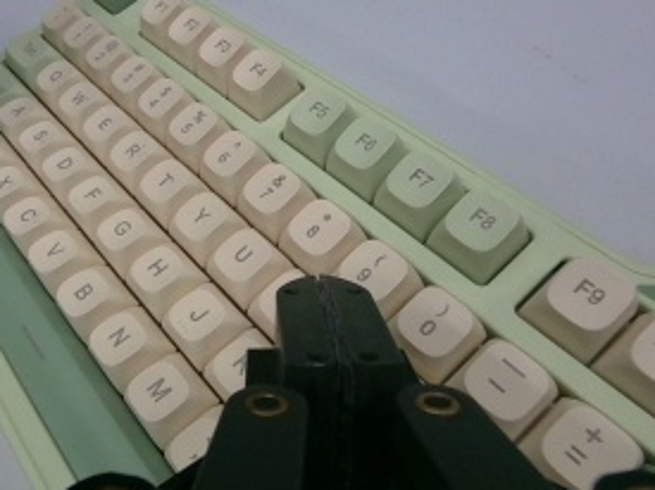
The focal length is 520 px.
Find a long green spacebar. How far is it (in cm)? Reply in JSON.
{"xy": [103, 443], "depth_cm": 12.1}
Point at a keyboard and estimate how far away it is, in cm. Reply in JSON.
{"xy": [146, 172], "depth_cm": 16.2}
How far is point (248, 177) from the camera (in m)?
0.151
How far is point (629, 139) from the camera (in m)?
0.174
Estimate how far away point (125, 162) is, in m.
0.164
